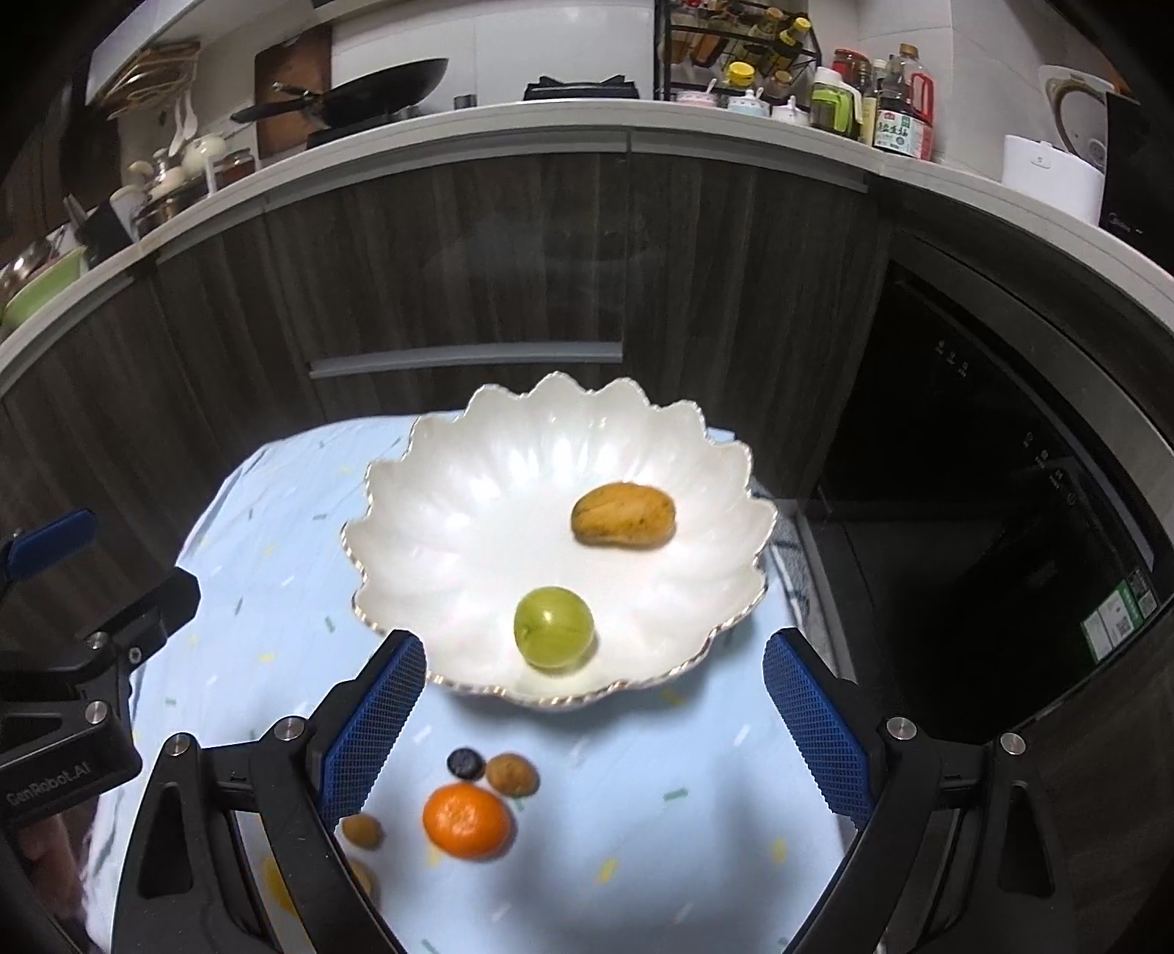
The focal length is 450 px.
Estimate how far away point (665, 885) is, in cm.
17.7
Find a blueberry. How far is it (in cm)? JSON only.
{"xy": [467, 763], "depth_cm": 22.2}
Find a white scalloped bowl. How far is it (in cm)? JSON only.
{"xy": [467, 525], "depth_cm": 35.6}
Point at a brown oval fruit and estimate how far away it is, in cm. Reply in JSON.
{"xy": [621, 514], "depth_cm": 32.0}
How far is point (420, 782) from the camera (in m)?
0.219
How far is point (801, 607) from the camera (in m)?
0.306
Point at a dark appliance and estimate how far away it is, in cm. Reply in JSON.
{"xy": [947, 472], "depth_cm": 44.2}
